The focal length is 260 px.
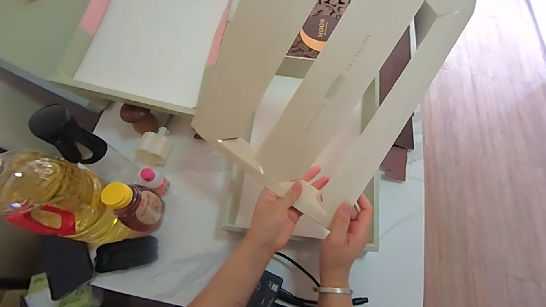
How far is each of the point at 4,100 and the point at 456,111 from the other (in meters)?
1.96

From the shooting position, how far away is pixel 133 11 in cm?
69.6

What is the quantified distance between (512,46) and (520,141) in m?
0.76

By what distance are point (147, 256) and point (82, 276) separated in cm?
12.3

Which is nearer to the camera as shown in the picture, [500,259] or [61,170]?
[61,170]

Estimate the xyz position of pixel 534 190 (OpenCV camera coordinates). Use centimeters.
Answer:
(133.0, 18.8, 134.0)

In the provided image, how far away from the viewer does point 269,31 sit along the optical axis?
33.4cm

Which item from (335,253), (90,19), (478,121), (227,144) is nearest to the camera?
(335,253)

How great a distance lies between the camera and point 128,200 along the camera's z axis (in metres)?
0.43

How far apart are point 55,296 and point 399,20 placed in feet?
2.39

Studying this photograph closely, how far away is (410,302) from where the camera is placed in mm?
468

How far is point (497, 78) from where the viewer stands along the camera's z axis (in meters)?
1.62

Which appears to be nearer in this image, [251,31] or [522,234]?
[251,31]

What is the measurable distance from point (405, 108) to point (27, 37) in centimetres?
86.5

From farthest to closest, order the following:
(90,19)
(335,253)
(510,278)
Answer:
(510,278) > (90,19) > (335,253)

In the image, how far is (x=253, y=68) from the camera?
13.88 inches

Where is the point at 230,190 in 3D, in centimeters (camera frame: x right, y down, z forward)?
(-8.2, 7.2, 51.2)

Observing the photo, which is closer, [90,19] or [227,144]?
[227,144]

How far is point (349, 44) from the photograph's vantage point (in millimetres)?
335

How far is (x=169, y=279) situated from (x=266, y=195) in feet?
0.87

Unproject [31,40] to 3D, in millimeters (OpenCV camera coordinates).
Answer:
(-599, -282, 654)

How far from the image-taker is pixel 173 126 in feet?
2.12

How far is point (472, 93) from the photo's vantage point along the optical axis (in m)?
1.60
